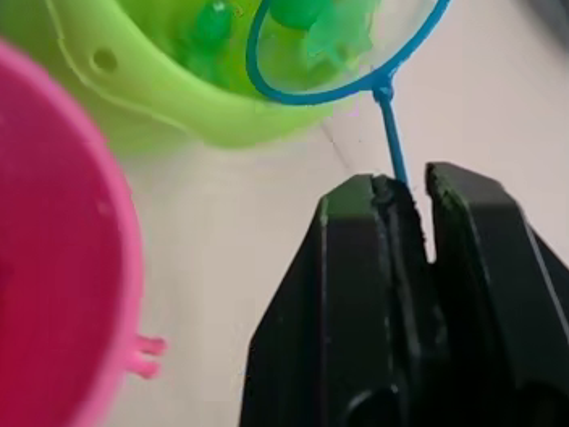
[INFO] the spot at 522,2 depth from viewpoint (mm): 482
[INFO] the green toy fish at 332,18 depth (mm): 191
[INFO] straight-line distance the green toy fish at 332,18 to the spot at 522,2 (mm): 358
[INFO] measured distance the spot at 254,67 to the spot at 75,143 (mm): 58
